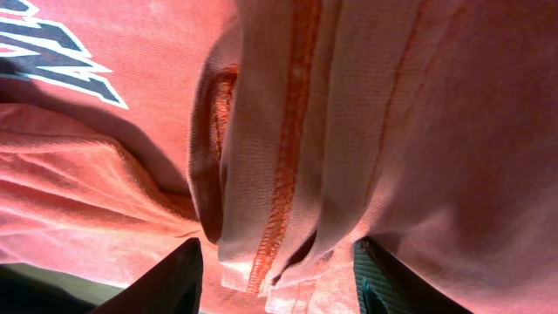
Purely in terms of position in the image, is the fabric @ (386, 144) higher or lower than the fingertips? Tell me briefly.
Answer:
The fabric @ (386, 144) is higher in the image.
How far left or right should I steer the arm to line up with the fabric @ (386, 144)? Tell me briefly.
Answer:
30 mm to the right, roughly.
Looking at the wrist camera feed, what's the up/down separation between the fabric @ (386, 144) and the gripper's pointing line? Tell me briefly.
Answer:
42 mm up relative to the gripper axis.
